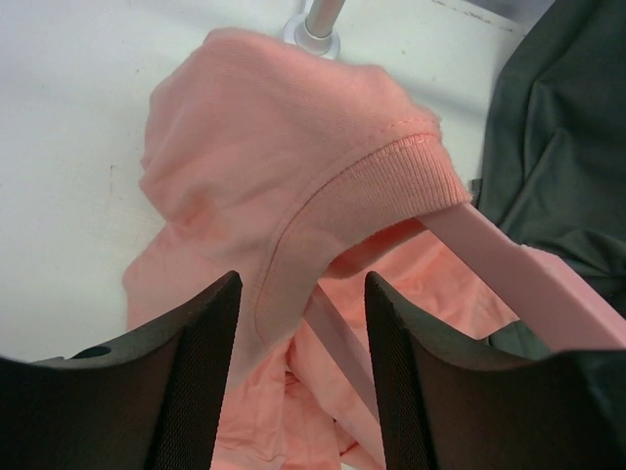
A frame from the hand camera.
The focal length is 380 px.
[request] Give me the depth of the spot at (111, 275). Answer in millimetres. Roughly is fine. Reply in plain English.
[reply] 308 millimeters, roughly.
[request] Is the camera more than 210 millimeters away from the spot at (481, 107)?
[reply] yes
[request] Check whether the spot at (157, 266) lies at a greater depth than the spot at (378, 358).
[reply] yes
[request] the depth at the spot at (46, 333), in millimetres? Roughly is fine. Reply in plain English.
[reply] Approximately 291 millimeters.
